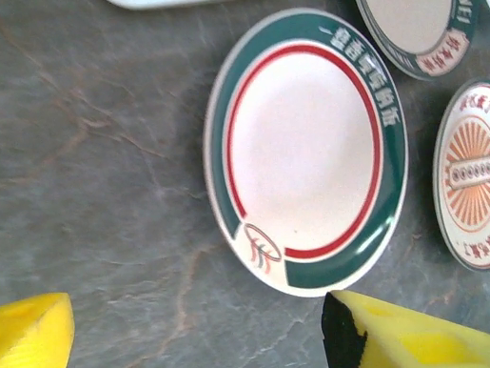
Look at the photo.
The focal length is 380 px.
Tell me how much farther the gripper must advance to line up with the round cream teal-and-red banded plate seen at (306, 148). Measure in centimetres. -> 16.4 centimetres.
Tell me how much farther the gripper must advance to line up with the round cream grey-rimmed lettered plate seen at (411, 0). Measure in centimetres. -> 27.6 centimetres.
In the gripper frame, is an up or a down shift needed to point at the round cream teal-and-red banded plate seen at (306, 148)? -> Down.
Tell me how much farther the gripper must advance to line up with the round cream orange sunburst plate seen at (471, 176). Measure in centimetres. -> 25.6 centimetres.
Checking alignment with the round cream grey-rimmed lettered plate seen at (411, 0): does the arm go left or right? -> Right.
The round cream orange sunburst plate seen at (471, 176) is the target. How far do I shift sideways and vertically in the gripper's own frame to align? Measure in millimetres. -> Right: 265 millimetres, down: 88 millimetres.
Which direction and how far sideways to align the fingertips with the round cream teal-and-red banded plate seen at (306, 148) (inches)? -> Right: 2.9 inches.
